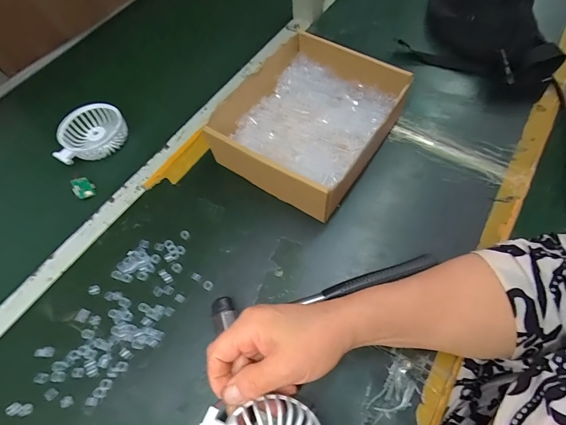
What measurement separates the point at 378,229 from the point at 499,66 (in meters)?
0.29

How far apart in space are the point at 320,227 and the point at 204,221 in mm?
140

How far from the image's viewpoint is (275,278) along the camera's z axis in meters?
0.36

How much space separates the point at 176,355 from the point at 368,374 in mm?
188

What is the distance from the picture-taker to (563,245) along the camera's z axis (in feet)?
0.93

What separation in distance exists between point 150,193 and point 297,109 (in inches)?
8.90

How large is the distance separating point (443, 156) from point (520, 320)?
224 millimetres

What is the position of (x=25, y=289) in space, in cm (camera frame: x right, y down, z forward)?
(-29.3, 8.8, 37.6)

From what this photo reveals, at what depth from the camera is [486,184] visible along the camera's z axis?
40.4cm

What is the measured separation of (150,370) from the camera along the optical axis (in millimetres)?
322

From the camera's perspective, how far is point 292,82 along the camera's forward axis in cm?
46.0

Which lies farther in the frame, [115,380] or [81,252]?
[81,252]

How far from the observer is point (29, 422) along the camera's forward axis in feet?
0.99

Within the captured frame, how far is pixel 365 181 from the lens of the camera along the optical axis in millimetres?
417

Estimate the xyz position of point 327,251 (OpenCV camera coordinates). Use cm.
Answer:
(5.1, 4.4, 37.5)

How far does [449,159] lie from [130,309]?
1.377ft

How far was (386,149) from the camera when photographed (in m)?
0.44

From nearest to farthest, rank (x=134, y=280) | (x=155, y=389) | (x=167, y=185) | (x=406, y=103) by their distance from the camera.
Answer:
(x=155, y=389), (x=134, y=280), (x=167, y=185), (x=406, y=103)

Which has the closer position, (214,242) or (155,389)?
(155,389)

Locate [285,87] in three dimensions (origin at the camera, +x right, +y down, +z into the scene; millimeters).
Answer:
(3, -176, 463)

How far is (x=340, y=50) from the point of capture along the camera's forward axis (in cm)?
42.4

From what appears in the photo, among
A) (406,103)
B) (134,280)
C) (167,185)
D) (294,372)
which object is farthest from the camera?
(406,103)

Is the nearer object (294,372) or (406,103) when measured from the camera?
(294,372)
